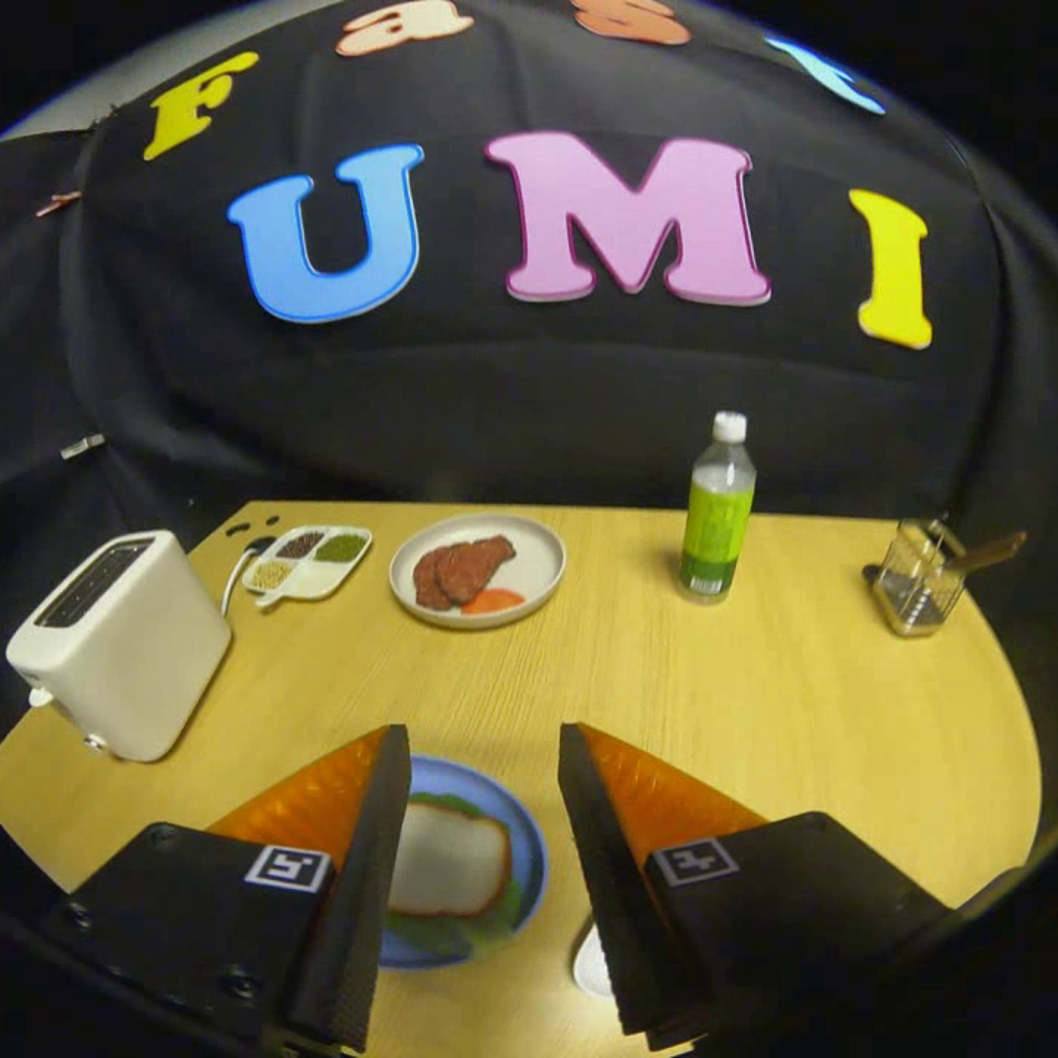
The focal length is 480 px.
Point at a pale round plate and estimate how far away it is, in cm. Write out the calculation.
Location: (537, 567)
Edge pixels: (390, 570), (563, 570)
Size in the image = 563 − 390 = 173 px
True size ≈ 20.0 cm
Distance from the camera = focal length × true size ÷ size in the image = 480 × 20.0 ÷ 173 = 55.5 cm
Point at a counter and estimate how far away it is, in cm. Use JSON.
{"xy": [795, 706], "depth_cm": 31.8}
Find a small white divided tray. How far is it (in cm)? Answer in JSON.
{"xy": [307, 565], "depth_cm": 59.6}
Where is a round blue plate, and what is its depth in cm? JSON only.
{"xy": [522, 823], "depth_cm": 26.1}
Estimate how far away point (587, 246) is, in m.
0.476
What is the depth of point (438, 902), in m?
0.218
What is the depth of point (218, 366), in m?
0.694
